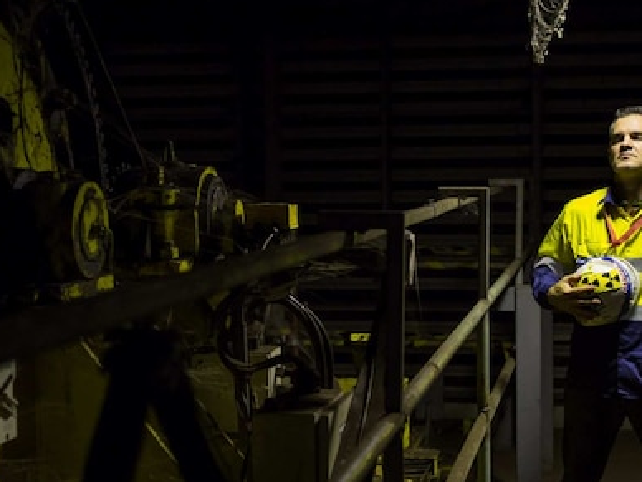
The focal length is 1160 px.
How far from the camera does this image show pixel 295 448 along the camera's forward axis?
3.34 meters

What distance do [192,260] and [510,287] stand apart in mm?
2195

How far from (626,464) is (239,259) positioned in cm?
574

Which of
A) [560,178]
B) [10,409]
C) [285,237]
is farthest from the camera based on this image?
[560,178]

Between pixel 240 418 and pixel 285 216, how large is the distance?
755 millimetres

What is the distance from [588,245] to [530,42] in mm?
3396

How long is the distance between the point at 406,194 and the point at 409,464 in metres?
2.59

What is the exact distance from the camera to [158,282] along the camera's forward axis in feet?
4.48

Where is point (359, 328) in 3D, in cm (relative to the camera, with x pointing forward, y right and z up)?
(821, 28, -62)

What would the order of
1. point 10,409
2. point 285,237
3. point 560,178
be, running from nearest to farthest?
1. point 10,409
2. point 285,237
3. point 560,178

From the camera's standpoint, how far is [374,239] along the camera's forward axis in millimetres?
2730

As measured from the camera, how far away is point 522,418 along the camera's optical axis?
5.52 metres

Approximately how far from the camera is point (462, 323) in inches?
136

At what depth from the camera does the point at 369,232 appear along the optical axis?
282cm

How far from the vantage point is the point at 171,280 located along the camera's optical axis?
140 cm

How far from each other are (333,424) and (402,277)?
3.46ft

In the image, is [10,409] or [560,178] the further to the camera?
[560,178]

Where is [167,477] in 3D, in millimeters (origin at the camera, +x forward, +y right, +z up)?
(3633, -471, -731)

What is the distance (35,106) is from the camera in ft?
12.6

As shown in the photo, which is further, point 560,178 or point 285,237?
point 560,178

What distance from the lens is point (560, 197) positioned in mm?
8067

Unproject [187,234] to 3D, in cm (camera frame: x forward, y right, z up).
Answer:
(377, -43, 2)
